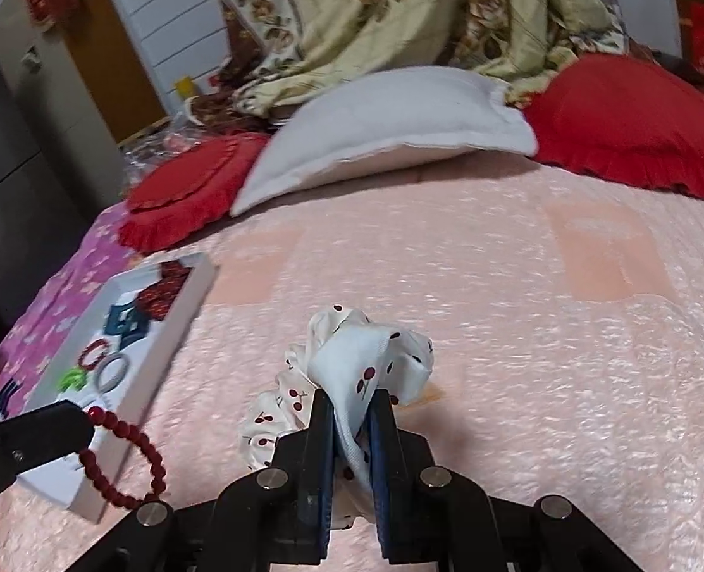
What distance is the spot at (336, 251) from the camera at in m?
0.429m
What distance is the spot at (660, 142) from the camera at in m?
0.331m
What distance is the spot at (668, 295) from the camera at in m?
0.242m
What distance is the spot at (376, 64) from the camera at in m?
0.781m
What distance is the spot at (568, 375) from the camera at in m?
0.232m
